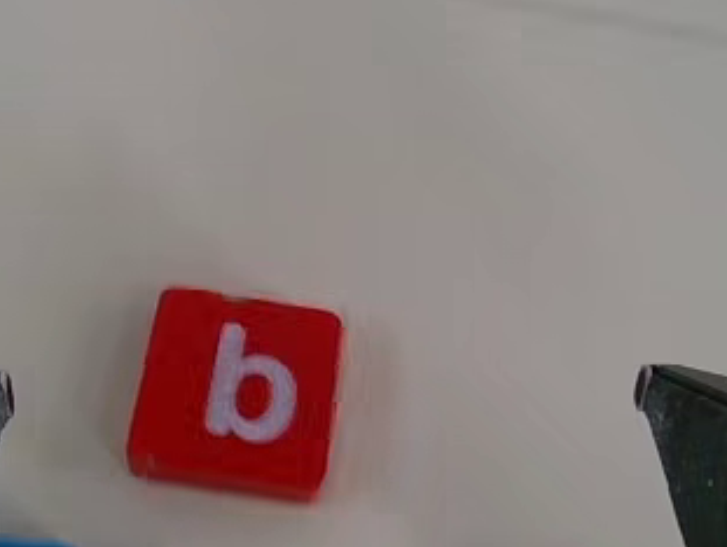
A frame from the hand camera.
Operator: What's the range from the camera to pixel (129, 389) in metres? Just the number.
Robot: 0.157
Operator: Which of the two, pixel (629, 29) or pixel (293, 279), is further from the camera?
Robot: pixel (629, 29)
Operator: Quick one: pixel (351, 22) or pixel (340, 323), which is farther out from the camera?
Robot: pixel (351, 22)
Operator: Pixel (171, 253) and pixel (293, 279): distance in metres? Just the number.
Robot: 0.023
Operator: For this image, determine the depth of pixel (111, 389). [metres] Just the number.
Robot: 0.156
